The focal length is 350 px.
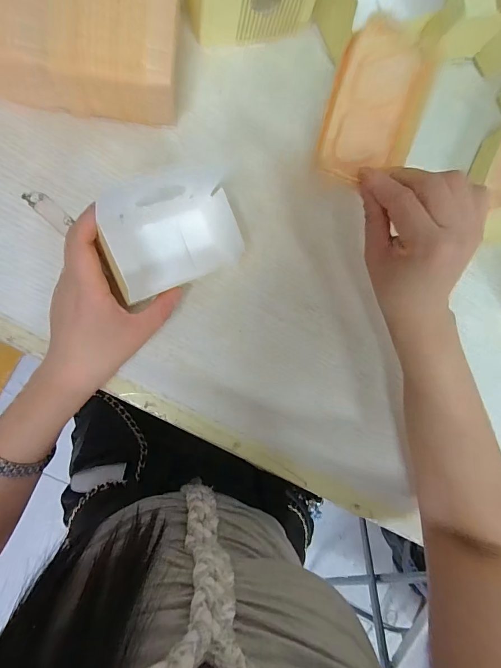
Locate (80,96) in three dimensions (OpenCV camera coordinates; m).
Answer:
(-0.129, -0.181, 0.265)

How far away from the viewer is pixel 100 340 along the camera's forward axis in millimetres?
261

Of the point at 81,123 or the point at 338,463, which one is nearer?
the point at 81,123

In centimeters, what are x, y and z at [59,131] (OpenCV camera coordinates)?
(-16.4, -17.4, 29.9)

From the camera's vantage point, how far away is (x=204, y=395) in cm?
33.4

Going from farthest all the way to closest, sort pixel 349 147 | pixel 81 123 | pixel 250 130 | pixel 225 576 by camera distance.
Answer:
pixel 250 130
pixel 81 123
pixel 349 147
pixel 225 576

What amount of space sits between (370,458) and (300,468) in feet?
0.236

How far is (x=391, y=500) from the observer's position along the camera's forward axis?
35.8cm

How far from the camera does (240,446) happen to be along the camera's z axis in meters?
0.338

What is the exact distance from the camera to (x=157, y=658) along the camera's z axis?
0.576 ft

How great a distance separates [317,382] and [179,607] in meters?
0.214

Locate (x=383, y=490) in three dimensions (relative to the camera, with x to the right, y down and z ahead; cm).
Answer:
(13.6, 16.1, 35.7)

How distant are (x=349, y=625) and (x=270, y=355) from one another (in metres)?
0.211

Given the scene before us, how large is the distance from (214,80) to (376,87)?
0.155 m

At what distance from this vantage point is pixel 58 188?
0.304 m

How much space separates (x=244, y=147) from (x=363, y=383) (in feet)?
0.854

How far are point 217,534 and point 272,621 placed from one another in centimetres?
10.6

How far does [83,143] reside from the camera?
0.301 metres

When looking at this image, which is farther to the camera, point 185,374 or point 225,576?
point 185,374

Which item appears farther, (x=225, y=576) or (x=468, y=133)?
(x=468, y=133)

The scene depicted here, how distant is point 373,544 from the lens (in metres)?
0.912

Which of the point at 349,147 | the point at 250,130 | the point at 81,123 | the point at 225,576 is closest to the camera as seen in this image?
the point at 225,576

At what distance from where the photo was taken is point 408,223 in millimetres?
235
